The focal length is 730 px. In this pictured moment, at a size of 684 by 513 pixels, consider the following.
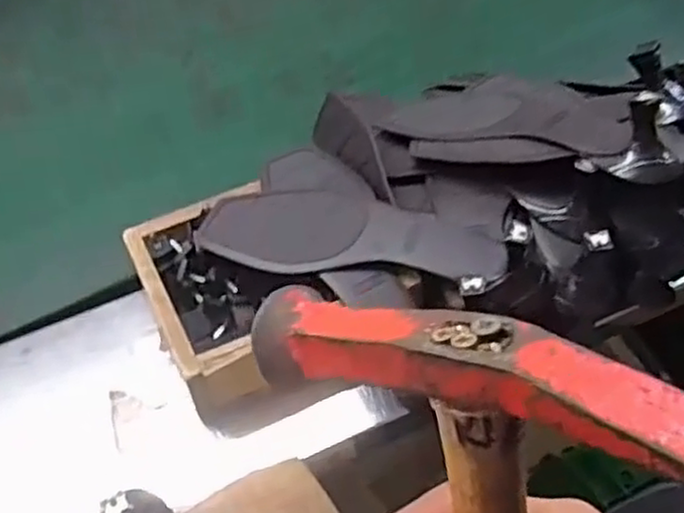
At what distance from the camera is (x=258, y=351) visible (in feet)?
0.780

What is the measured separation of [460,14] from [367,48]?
4.84 inches

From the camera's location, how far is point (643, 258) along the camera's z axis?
0.542m

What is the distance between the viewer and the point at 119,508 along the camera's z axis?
394mm

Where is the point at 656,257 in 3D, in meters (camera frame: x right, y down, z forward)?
(0.225, 0.003, 0.539)

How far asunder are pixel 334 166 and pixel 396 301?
0.134m

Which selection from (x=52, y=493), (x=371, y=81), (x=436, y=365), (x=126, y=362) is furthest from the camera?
(x=371, y=81)

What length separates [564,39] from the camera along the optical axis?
807mm

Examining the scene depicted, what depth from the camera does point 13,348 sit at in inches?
21.71

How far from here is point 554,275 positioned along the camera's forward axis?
518 millimetres

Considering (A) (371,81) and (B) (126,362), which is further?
(A) (371,81)

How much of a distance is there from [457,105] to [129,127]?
1.067ft

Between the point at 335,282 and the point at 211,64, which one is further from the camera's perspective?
the point at 211,64

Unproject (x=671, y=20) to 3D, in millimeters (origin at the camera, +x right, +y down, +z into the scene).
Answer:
(345, -244, 821)

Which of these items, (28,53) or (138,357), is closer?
(138,357)

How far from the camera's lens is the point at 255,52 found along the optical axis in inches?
32.15

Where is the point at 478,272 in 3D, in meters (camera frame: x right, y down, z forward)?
(0.091, 0.012, 0.495)

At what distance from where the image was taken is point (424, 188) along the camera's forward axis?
58.8 cm

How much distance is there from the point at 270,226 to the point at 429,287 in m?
0.126

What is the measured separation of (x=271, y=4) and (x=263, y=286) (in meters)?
0.464

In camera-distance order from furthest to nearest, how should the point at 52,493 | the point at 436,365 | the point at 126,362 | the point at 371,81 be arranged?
the point at 371,81 → the point at 126,362 → the point at 52,493 → the point at 436,365

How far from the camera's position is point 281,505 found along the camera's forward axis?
1.448ft

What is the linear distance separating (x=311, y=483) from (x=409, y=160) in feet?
0.906
